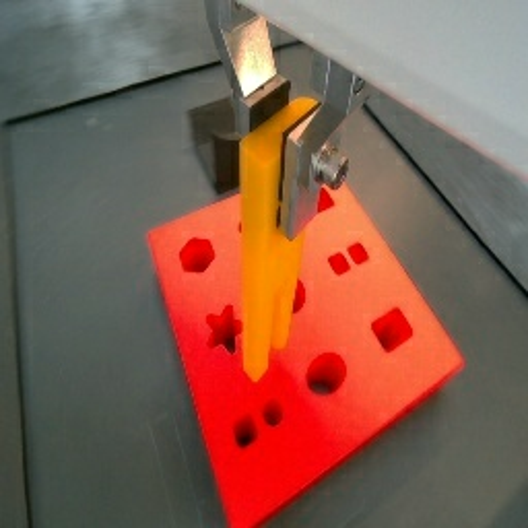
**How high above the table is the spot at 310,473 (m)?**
0.05 m

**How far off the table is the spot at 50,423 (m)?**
0.00 m

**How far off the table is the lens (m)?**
0.31 m

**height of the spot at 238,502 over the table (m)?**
0.05 m

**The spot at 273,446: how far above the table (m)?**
0.05 m

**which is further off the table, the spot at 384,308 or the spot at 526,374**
the spot at 384,308

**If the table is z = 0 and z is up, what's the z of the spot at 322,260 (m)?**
0.05 m

